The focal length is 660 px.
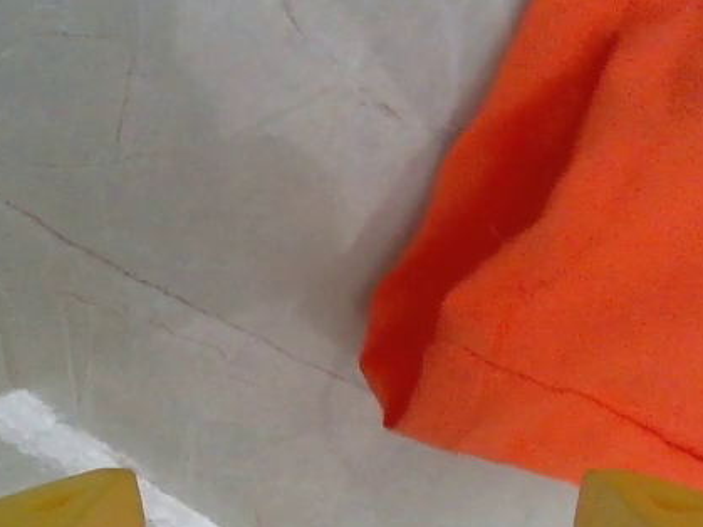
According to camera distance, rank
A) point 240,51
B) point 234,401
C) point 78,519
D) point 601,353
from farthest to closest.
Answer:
point 601,353
point 234,401
point 240,51
point 78,519

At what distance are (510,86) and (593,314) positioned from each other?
5.6cm

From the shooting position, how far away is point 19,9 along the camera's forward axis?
0.093 meters

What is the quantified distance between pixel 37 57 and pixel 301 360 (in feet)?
0.227

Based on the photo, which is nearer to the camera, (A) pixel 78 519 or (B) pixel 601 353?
(A) pixel 78 519

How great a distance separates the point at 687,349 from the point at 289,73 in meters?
0.122

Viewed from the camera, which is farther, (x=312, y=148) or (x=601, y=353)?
(x=601, y=353)

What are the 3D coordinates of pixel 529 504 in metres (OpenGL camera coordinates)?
(0.045, -0.061, -0.167)

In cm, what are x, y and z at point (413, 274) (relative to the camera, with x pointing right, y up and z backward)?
(1.2, -0.2, -12.5)

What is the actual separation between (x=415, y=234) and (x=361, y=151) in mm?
20

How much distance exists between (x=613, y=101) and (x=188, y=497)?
4.52 inches

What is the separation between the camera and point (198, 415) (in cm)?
12.4

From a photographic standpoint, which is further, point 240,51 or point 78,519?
point 240,51

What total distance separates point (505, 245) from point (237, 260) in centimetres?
5.1

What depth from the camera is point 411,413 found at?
114 millimetres

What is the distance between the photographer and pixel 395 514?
0.151 m

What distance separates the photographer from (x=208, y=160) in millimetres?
109

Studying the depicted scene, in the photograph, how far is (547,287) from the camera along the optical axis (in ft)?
0.453

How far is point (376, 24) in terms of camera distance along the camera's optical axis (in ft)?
0.368

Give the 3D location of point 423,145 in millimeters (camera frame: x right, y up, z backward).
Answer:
(14, 22, -123)

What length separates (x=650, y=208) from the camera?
14.5 cm

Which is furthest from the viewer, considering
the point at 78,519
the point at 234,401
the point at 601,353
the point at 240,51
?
the point at 601,353

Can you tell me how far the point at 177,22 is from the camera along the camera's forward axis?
0.101 m
